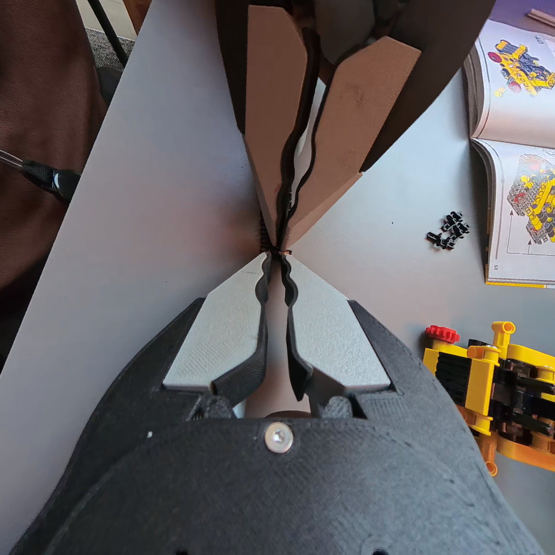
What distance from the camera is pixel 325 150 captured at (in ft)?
0.33

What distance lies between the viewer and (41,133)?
19.2cm

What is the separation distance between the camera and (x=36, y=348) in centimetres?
13.1

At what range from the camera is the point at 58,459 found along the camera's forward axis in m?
0.12

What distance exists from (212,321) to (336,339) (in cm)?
4.4

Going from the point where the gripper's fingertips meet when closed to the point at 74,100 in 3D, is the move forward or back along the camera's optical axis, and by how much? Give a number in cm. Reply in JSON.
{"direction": "forward", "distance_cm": 5.8}

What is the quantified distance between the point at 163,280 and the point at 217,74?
0.16 meters

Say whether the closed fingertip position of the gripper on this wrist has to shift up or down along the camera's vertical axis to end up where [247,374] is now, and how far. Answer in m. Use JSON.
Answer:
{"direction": "down", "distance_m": 0.043}

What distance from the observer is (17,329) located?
232mm

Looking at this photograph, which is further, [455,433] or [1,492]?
[1,492]

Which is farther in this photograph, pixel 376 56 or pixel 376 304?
pixel 376 304

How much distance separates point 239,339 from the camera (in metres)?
0.08

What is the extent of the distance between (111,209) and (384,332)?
0.560 feet

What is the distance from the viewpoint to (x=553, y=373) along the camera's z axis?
0.12 metres

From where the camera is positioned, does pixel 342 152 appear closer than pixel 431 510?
No

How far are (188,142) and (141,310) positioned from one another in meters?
0.12

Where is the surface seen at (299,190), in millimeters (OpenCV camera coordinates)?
(11, -43, 116)

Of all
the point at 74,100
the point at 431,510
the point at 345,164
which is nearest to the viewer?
the point at 431,510

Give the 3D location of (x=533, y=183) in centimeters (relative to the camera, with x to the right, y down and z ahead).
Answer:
(18.6, -6.8, 16.9)

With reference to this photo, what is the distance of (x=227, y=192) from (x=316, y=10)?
0.316 ft

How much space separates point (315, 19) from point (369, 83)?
0.126 feet

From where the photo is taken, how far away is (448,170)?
7.19 inches

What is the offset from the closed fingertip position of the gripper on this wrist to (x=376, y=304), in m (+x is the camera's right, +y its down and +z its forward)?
(0.068, 0.032, 0.006)

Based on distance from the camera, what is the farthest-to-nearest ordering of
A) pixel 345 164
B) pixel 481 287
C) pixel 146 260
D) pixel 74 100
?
1. pixel 74 100
2. pixel 481 287
3. pixel 146 260
4. pixel 345 164

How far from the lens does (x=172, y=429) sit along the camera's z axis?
2.01 inches

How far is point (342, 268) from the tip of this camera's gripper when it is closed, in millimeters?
46

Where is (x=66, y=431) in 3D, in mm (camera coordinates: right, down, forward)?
(-114, 84, 126)
